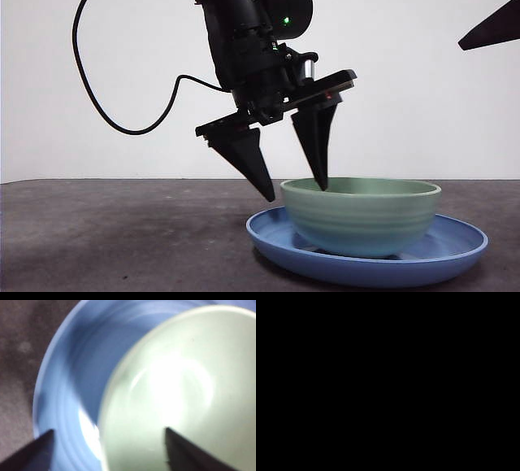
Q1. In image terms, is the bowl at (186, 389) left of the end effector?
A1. no

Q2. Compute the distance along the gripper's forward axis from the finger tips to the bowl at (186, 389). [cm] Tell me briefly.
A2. 6.2 cm or so.

